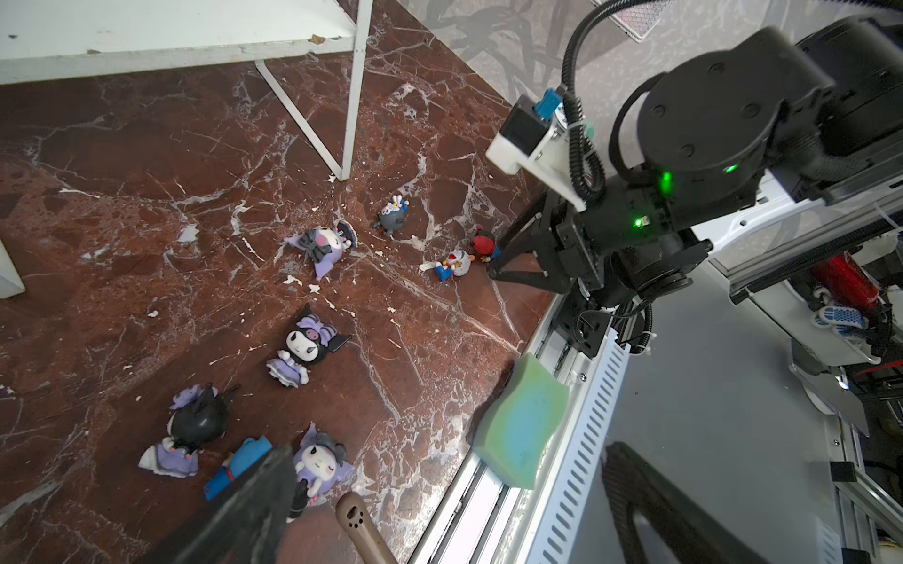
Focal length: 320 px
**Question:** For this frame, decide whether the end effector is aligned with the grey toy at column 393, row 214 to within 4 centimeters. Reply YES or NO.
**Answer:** NO

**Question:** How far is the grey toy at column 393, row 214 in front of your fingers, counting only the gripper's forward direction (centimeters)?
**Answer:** 30.4

